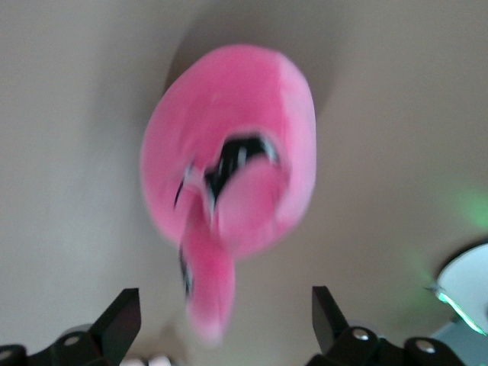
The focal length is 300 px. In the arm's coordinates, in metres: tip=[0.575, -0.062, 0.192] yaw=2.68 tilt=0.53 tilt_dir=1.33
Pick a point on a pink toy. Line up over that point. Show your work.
Pink toy: pixel (227, 154)
Going straight down, the gripper lands at: (224, 271)
Offset right in the image ≈ 0.007 m
Offset up in the image ≈ 0.062 m
Image right, in the arm's axes = (cos(yaw), sin(yaw)) = (cos(2.68), sin(2.68)) = (-0.895, 0.445)
Image up, in the arm's axes = (-sin(yaw), cos(yaw)) = (-0.445, -0.895)
Move = offset right × image right + offset up × image up = 0.007 × (-0.895, 0.445) + 0.062 × (-0.445, -0.895) = (-0.034, -0.052) m
New position = tip + move = (0.575, -0.062) + (-0.034, -0.052) = (0.541, -0.114) m
Length of the move = √((-0.034)² + (-0.052)²) = 0.062 m
Lined up to begin with (within 0.02 m)? 0.062 ≥ 0.02, so no
